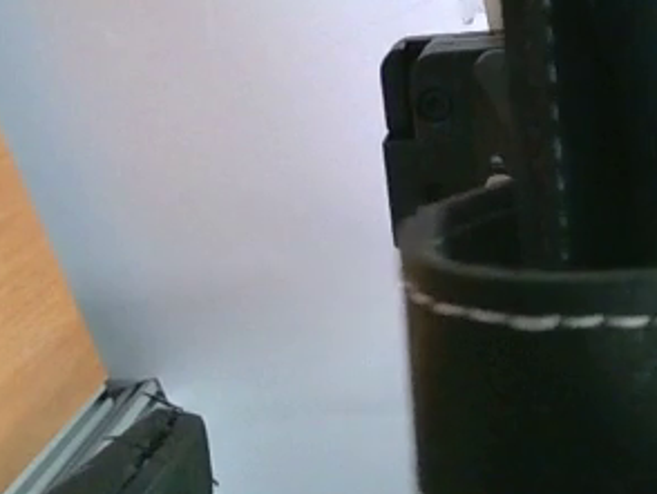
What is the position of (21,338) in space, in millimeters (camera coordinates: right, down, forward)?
(-225, 65, 680)

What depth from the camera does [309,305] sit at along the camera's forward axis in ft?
2.58

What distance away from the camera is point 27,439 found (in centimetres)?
65.7

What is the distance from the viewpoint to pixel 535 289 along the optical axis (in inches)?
2.24

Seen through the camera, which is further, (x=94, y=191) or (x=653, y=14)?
(x=94, y=191)

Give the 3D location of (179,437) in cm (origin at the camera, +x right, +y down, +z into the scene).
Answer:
(-1.5, 1.9, 9.6)

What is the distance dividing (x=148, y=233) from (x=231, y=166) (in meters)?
0.10

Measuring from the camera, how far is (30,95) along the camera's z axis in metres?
0.76

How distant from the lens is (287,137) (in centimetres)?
73.7

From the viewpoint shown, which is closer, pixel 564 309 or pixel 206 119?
pixel 564 309

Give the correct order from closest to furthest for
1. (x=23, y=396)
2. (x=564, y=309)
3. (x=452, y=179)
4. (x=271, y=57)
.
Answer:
(x=564, y=309)
(x=452, y=179)
(x=23, y=396)
(x=271, y=57)

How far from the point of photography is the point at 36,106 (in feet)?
2.49

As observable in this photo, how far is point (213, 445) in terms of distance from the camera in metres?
0.85

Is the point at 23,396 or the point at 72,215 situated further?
the point at 72,215

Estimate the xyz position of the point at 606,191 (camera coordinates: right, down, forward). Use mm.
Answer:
(23, -5, 72)

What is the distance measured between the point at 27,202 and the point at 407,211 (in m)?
0.58

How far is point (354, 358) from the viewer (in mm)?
799

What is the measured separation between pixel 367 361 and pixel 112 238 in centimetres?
24.9

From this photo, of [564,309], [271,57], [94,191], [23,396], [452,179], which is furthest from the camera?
[94,191]

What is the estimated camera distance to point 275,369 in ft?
2.67

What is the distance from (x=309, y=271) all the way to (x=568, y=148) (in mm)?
711

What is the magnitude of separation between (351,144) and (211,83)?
12.8 centimetres

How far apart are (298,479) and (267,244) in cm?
23.3
